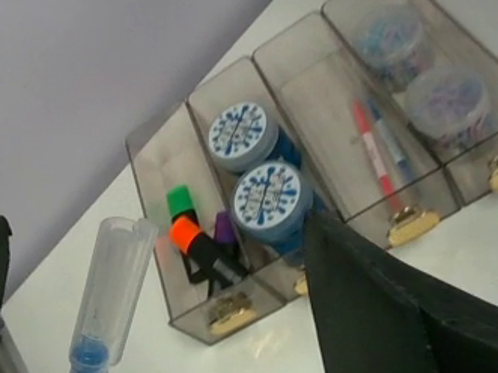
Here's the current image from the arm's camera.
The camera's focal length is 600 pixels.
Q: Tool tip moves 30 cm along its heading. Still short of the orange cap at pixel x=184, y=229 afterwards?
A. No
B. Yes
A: A
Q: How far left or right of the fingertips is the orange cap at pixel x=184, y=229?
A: Right by 1.4 cm
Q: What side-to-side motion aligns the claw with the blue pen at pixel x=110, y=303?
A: Left by 1.1 cm
